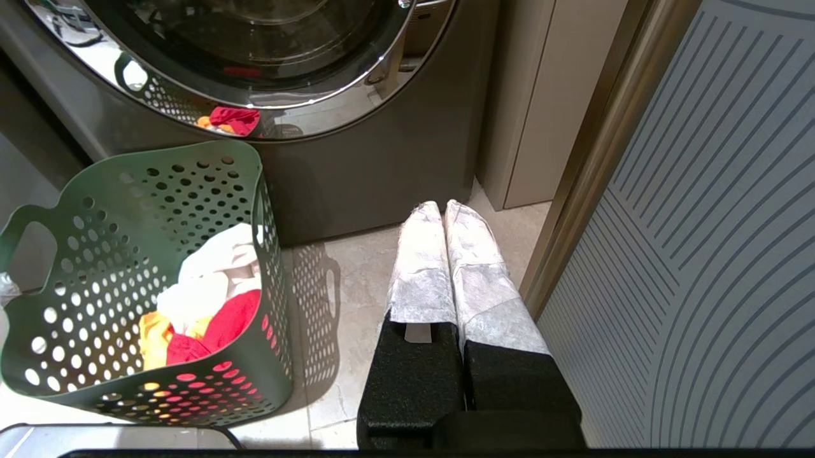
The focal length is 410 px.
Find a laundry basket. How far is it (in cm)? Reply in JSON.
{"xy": [151, 201], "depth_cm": 67.6}
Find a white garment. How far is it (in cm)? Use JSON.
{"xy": [219, 274], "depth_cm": 72.2}
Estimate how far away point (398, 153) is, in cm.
74.6
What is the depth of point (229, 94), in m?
0.572
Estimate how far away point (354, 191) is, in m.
0.792
